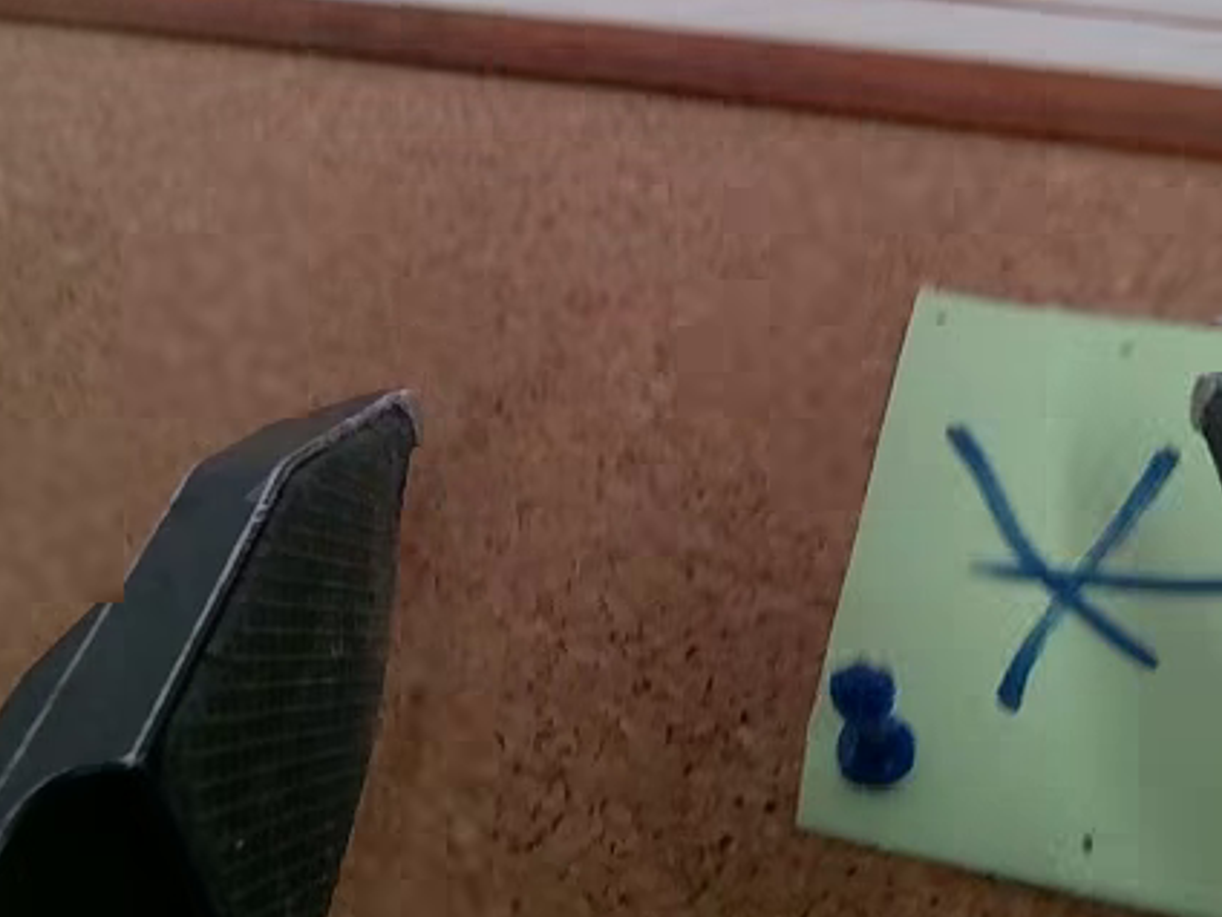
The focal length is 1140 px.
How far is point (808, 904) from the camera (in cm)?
10.4
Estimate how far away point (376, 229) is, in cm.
17.9
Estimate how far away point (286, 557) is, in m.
0.07
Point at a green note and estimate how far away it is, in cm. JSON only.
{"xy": [1111, 635], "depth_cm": 12.0}
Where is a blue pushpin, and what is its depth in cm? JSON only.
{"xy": [871, 728], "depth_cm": 11.2}
